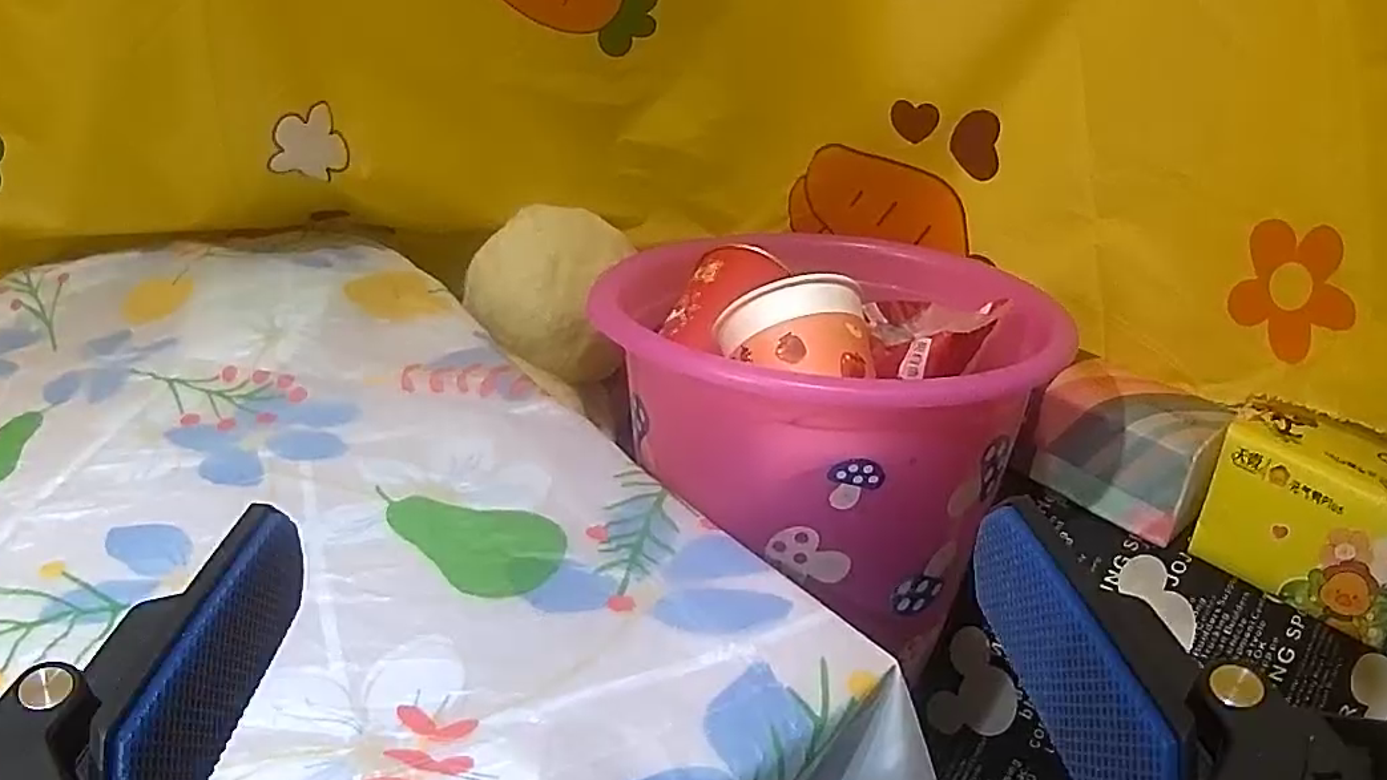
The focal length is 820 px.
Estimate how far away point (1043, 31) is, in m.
0.479
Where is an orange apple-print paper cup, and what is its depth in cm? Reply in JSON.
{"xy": [806, 323], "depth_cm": 34.5}
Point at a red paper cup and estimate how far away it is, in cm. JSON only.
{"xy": [732, 269], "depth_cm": 43.8}
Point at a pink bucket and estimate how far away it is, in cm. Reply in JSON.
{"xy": [857, 485], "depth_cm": 32.1}
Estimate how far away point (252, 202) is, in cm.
58.3
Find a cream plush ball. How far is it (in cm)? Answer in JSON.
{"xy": [540, 263], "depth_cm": 60.0}
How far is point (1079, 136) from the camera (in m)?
0.481
